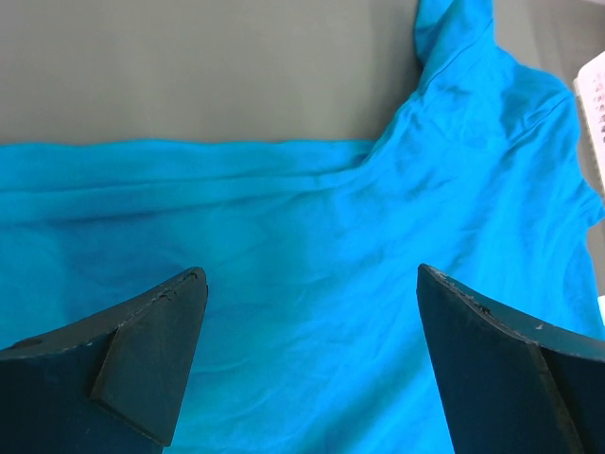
As seen in the photo, which lies farther from the camera: pixel [579, 234] or pixel [141, 413]? Answer in a sentence. Answer: It's pixel [579, 234].
As seen in the photo, which lies farther from the camera: pixel [167, 229] or pixel [223, 90]? Answer in a sentence. Answer: It's pixel [223, 90].
As seen in the photo, which lies farther from the camera: pixel [132, 275] or pixel [163, 355]? Answer in a sentence. Answer: It's pixel [132, 275].
Estimate how far from the lens pixel [93, 425] is. No need to be exact. Tell me briefly. Answer: Maybe 3 in.
Measure how far pixel [141, 413] and pixel [167, 229] are from each other. No need to be exact. Tell me briefly. Answer: Around 3 in.
Judging from the image, how far is pixel [579, 234] from pixel [223, 90]? No need to be exact. Tell me briefly. Answer: Around 13 in, point to point.
